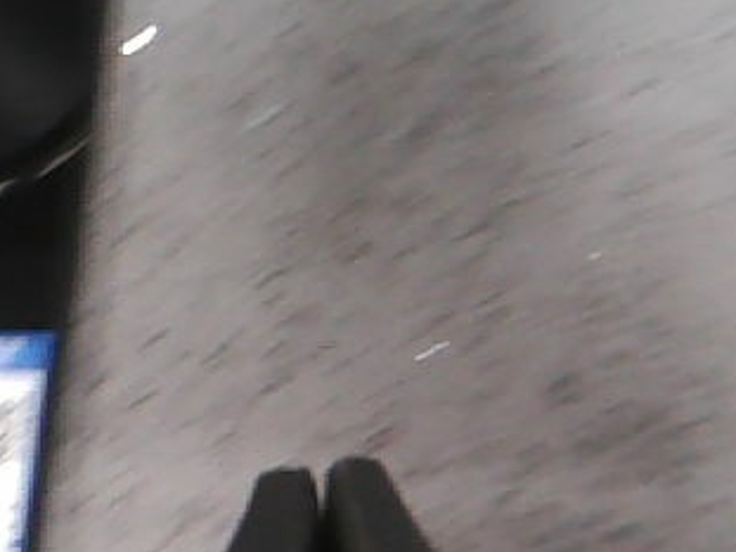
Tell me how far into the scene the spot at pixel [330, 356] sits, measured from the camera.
Estimated at 23.9 centimeters.
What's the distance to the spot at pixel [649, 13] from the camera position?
It's 23.9 centimeters away.
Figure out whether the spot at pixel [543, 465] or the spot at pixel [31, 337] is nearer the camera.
The spot at pixel [543, 465] is nearer.
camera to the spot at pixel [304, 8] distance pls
I'd estimate 26.7 centimeters.
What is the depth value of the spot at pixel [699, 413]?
Around 21.4 centimeters.
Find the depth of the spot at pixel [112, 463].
Looks like 24.8 centimeters.
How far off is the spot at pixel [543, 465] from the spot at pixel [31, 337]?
Somewhere around 11.7 centimeters.
